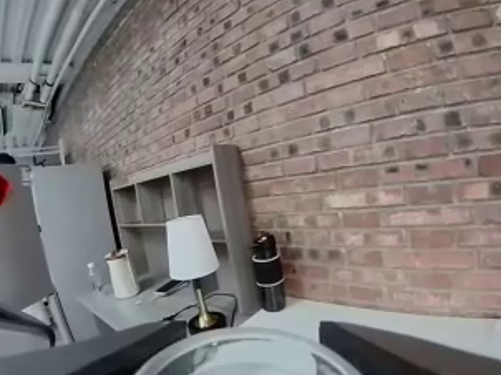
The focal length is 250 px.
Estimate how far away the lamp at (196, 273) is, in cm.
75.0
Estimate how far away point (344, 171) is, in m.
0.691
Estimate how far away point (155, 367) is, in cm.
8.5
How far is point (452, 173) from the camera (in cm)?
51.0
